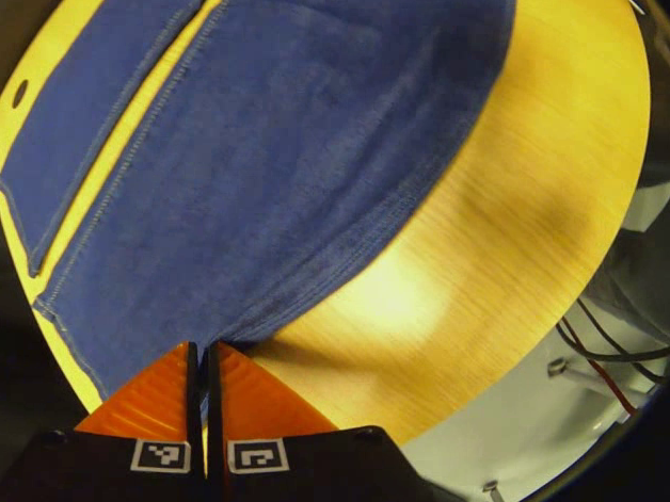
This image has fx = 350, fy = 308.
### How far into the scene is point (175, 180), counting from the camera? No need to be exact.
Around 17 centimeters

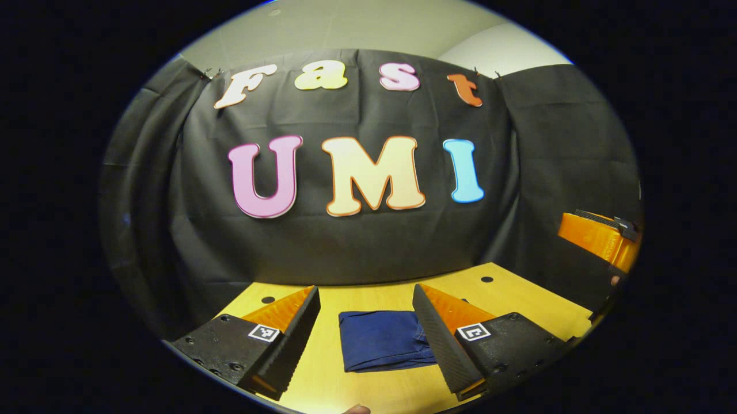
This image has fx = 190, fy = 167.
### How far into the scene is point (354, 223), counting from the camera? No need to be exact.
Around 64 centimeters

